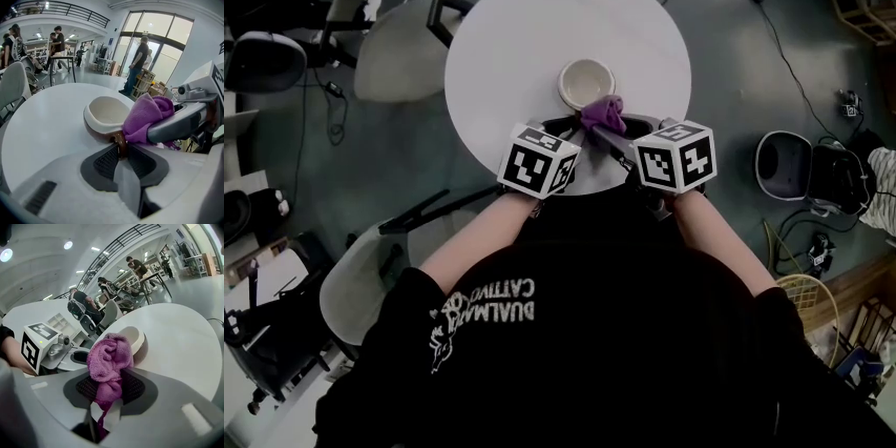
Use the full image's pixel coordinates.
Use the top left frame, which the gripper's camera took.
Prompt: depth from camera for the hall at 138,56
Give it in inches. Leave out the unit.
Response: 50.9

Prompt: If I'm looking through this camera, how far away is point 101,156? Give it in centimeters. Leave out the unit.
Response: 7.0

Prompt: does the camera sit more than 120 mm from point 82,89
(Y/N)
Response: Y

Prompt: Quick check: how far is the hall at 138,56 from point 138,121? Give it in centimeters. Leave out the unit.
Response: 195.7

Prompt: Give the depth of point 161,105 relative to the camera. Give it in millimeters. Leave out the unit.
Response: 83

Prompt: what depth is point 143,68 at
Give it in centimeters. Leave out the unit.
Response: 162.3

